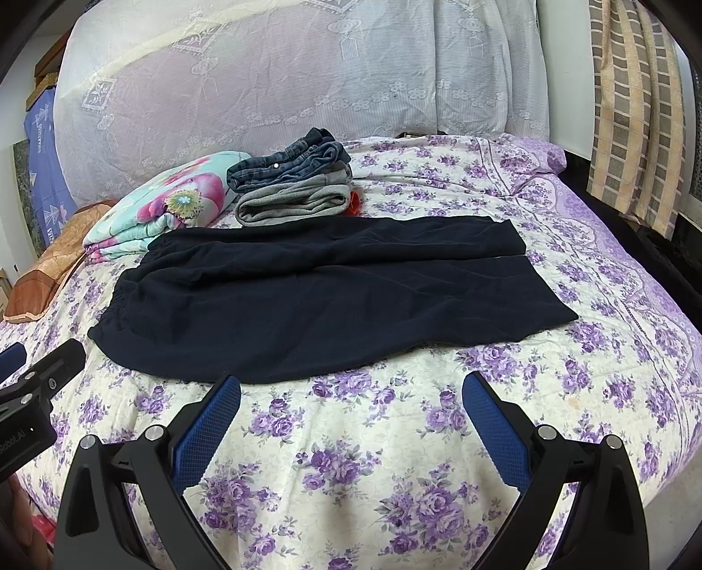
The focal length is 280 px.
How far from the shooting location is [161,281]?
370 mm

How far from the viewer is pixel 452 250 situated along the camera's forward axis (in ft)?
1.340

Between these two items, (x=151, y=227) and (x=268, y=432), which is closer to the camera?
(x=268, y=432)

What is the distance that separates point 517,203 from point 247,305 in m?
0.701

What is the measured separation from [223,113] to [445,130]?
0.696m

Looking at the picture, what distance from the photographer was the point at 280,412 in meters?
0.232

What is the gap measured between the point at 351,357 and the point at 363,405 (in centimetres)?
5.3

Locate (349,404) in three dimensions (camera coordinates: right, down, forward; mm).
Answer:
(-2, 108, 235)

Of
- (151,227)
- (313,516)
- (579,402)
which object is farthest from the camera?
(151,227)

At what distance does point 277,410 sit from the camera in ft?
0.768

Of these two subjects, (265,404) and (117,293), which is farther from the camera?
(117,293)

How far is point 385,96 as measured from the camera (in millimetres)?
661

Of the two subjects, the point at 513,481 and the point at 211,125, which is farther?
the point at 211,125

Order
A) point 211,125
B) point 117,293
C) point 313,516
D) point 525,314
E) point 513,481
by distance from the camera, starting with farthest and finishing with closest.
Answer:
point 211,125 → point 117,293 → point 525,314 → point 313,516 → point 513,481

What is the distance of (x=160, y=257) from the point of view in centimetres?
43.6

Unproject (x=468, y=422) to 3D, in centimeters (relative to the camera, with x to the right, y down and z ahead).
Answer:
(10.5, 12.1, 20.8)

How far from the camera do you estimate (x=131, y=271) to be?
1.264 feet

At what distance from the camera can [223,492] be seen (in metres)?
0.163

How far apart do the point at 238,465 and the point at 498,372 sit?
0.267m

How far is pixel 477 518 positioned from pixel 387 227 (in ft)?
1.462

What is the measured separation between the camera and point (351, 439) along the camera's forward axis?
0.674 feet

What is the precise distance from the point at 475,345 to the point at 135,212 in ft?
2.346

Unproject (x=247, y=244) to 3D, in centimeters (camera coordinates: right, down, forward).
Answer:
(-16.8, -6.7, 42.6)
